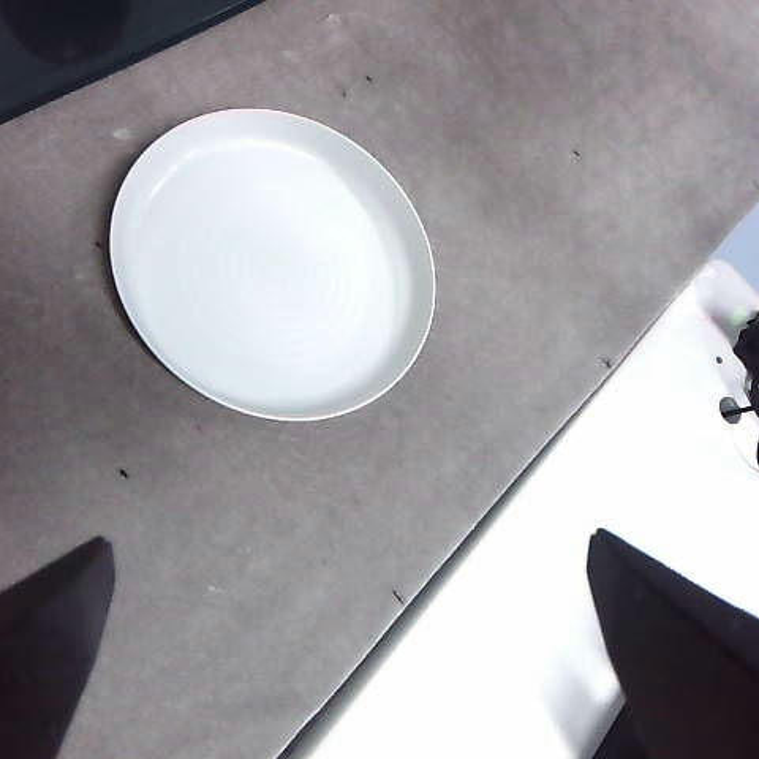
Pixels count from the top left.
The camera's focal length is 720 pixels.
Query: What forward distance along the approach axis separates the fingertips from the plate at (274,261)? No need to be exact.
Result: about 31 cm
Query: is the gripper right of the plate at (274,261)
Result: yes
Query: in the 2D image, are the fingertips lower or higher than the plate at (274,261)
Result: lower
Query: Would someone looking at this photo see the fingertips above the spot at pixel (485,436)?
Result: no
